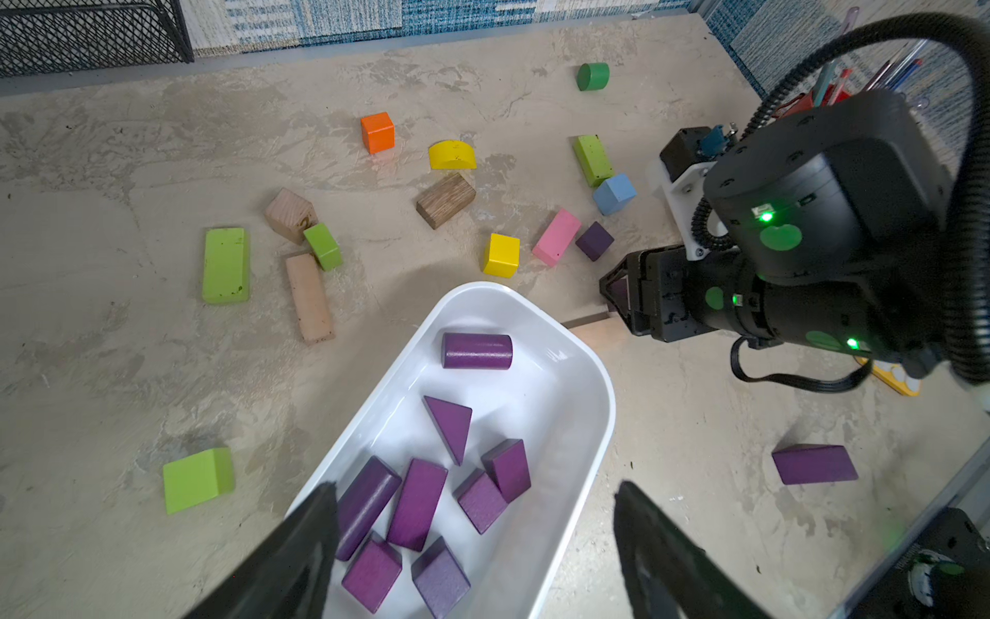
How far forward must the end effector still travel before its fingertips draw level with the cylinder at (472, 351)?
A. 47 millimeters B. 24 millimeters C. 92 millimeters D. 180 millimeters
Answer:
D
How far is the block at (197, 478) from my fingertips?
A. 119 millimeters B. 235 millimeters C. 61 millimeters D. 31 millimeters
Answer:
B
Relative to my fingertips, how far to the side is the cylinder at (472, 351)? [mm]
Answer:
5 millimeters to the left.
